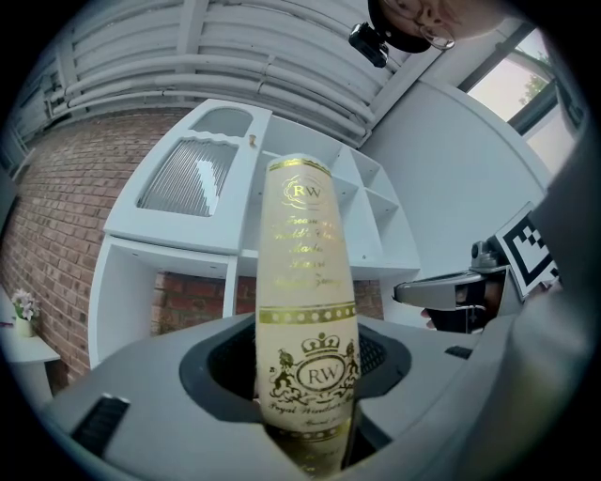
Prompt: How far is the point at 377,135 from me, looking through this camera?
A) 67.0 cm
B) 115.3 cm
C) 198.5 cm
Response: B

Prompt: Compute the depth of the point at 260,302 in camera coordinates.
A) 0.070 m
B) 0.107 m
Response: A

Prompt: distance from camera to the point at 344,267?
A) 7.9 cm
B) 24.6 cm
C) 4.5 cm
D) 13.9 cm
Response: A

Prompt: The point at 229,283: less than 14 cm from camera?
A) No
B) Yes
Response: A

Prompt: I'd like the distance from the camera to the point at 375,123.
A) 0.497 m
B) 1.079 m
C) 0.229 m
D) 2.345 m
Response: B

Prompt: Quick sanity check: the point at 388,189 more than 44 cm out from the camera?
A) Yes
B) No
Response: A

